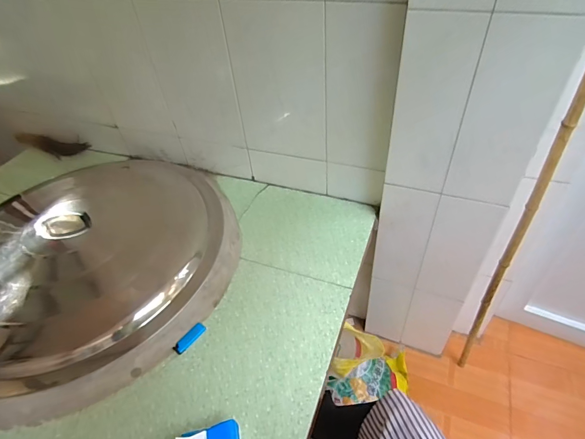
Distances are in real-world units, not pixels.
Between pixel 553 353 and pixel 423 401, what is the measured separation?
0.580 meters

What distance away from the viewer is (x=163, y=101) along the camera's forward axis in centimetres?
107.0

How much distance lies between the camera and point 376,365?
107.4 cm

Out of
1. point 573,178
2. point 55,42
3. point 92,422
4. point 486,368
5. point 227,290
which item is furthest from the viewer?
point 486,368

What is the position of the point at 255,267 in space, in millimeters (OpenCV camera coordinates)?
(-95, 122, 920)

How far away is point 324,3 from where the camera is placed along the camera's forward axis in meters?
0.736

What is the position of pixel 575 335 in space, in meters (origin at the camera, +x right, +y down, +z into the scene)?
(1.043, 0.428, 1.325)

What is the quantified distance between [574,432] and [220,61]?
1562mm

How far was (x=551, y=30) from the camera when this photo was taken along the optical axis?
59.0 cm

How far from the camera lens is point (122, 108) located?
1.167 metres

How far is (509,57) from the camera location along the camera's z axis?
0.640m

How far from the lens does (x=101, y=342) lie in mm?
871

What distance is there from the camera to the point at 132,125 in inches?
47.35

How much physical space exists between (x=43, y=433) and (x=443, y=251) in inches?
39.97

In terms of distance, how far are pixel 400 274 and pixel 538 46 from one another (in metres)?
0.718

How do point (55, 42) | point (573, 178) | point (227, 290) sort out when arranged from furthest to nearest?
point (55, 42) > point (573, 178) > point (227, 290)

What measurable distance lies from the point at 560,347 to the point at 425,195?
3.236 ft

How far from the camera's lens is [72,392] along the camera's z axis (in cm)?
71.7

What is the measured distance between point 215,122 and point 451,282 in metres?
0.869

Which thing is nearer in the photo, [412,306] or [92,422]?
[92,422]

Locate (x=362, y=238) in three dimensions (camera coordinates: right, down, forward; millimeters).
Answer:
(185, 52, 957)

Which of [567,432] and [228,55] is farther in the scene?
[567,432]
